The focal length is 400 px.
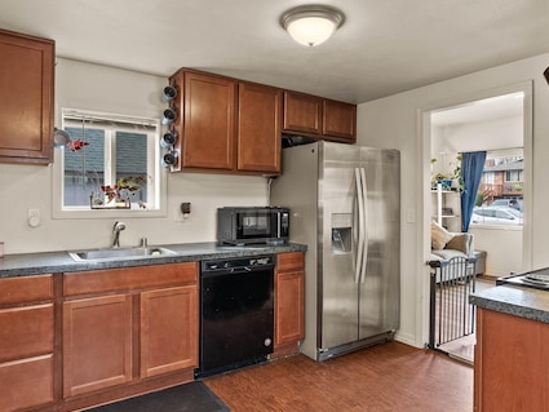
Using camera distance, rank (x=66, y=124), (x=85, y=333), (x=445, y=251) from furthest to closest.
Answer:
(x=445, y=251)
(x=66, y=124)
(x=85, y=333)

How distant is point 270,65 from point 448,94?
155 centimetres

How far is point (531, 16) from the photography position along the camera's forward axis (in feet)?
7.16

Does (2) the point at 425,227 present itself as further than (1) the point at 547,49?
Yes

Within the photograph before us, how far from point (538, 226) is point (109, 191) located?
3.19 meters

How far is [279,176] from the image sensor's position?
3.78 meters

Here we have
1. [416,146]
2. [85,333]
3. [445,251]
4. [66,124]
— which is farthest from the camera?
[445,251]

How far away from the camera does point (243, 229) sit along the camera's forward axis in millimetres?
3363

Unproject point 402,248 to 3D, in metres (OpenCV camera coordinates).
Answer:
(1.21, 0.40, 3.77)

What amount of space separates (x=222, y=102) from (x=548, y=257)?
8.72 ft

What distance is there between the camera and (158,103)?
10.9ft

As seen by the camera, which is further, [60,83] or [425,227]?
[425,227]

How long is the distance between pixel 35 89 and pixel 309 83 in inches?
81.8

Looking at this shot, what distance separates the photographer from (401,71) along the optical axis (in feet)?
10.3

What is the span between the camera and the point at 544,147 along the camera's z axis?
2.76 metres

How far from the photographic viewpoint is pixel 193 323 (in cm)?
286

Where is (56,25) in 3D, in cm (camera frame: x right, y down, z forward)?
(-129, -107, 234)

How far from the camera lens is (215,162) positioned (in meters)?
3.22

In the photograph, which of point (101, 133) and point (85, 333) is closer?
point (85, 333)

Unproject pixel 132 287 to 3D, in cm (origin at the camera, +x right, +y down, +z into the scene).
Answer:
(-93, 53, 262)

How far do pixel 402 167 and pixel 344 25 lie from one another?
1791 mm

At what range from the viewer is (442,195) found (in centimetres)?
691

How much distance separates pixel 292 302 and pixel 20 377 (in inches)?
76.4
